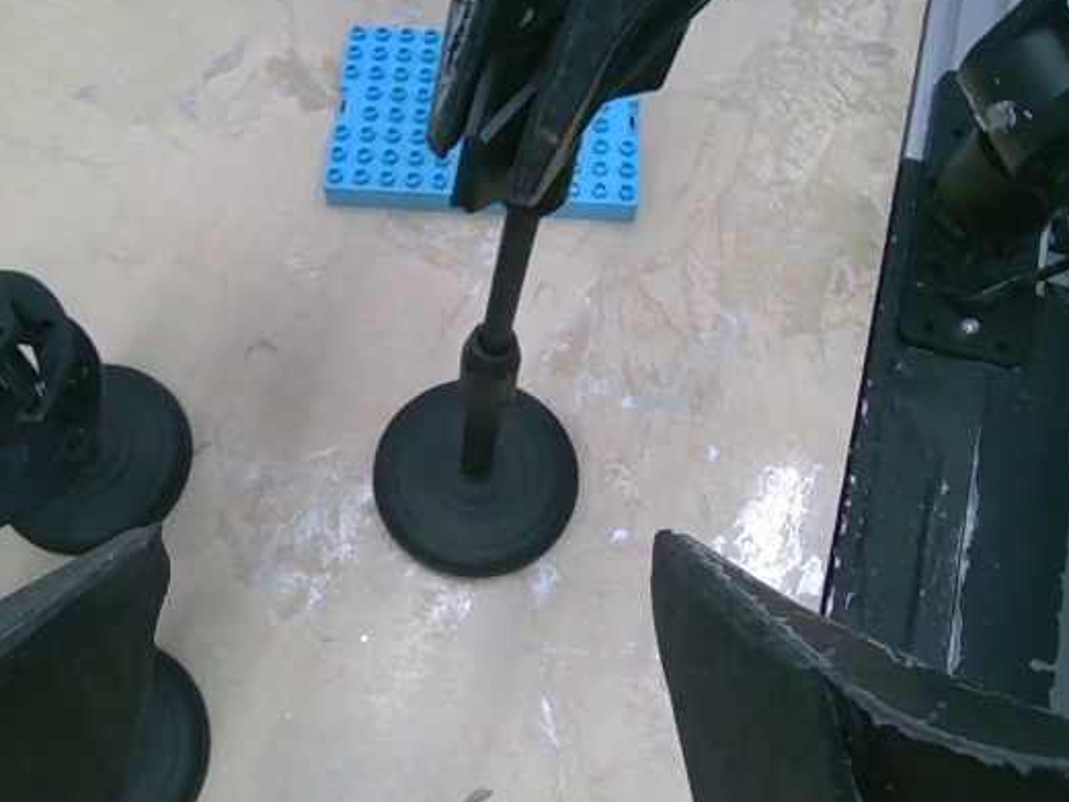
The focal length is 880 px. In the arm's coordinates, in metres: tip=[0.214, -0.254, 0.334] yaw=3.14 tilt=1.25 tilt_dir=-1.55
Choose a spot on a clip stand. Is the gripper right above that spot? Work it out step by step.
Clip stand: at (74, 425)
Going straight down, the gripper lands at: (470, 706)
Gap right in the picture ≈ -0.128 m
Gap up in the picture ≈ 0.075 m
Picture right, in the arm's axes = (cos(yaw), sin(yaw)) = (cos(3.14), sin(3.14)) = (-1.000, 0.002)
Picture up, in the arm's axes = (-sin(yaw), cos(yaw)) = (-0.002, -1.000)
Move = gap right · picture right + gap up · picture up = -0.128 · (-1.000, 0.002) + 0.075 · (-0.002, -1.000) = (0.128, -0.075) m
New position = tip + move = (0.214, -0.254) + (0.128, -0.075) = (0.342, -0.329) m
Length of the move = √(0.128² + (-0.075)²) = 0.148 m
Lined up (within 0.02 m)? 0.148 ≥ 0.02, so no
